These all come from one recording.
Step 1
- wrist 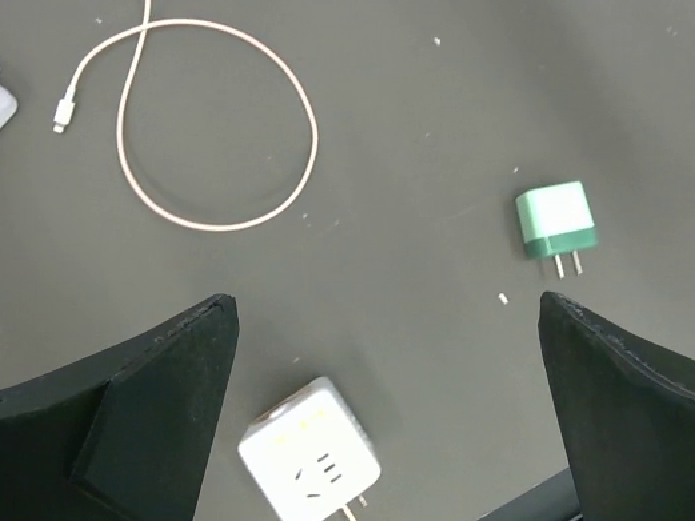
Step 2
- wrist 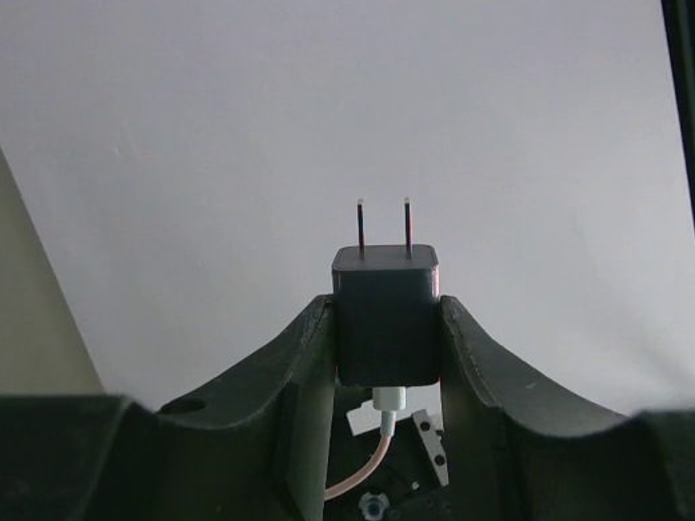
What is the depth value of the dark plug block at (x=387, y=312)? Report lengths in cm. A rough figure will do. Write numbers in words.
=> thirteen centimetres
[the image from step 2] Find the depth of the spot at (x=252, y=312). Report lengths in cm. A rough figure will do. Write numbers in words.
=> seventy-eight centimetres
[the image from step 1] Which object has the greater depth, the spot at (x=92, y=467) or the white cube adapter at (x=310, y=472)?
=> the white cube adapter at (x=310, y=472)
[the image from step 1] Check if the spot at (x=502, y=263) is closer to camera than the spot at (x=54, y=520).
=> nope
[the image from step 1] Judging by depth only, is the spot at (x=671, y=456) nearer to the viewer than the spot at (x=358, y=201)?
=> yep
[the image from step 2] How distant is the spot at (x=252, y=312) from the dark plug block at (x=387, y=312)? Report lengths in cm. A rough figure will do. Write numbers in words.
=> sixty-seven centimetres
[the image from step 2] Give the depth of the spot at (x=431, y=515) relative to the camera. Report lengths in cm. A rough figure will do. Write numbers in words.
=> twenty-six centimetres
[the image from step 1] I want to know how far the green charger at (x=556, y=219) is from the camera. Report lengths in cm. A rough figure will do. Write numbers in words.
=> thirty-three centimetres
